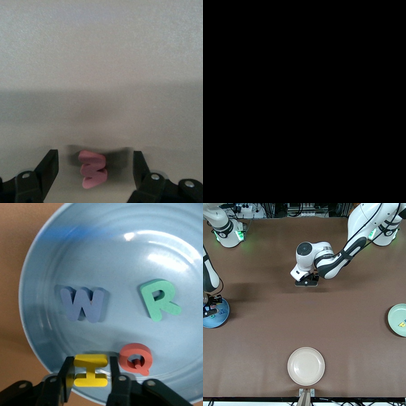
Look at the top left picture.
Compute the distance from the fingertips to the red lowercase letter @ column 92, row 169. From the end effector fingertips to the red lowercase letter @ column 92, row 169 it is 0.7 cm.
